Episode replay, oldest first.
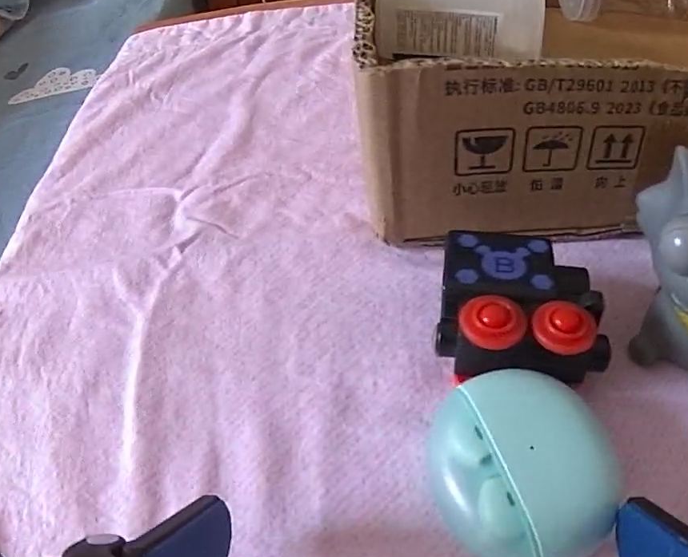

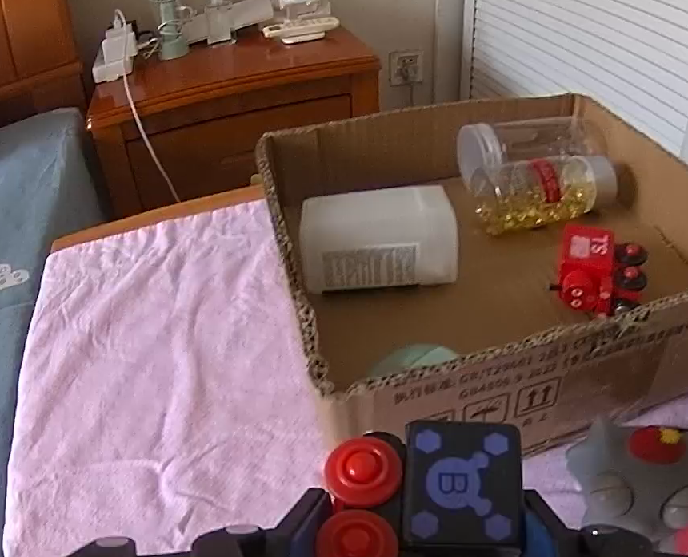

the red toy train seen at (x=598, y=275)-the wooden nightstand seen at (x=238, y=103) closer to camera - The red toy train.
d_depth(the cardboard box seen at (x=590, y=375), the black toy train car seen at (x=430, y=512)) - 110 mm.
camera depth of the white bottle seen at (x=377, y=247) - 311 mm.
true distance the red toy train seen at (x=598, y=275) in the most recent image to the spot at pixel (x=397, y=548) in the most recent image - 226 mm.
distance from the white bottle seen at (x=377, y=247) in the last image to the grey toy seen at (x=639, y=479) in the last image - 177 mm.
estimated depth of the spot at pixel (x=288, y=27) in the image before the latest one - 392 mm.
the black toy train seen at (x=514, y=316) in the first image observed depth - 164 mm.
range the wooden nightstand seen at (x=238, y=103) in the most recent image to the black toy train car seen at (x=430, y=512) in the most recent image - 867 mm.
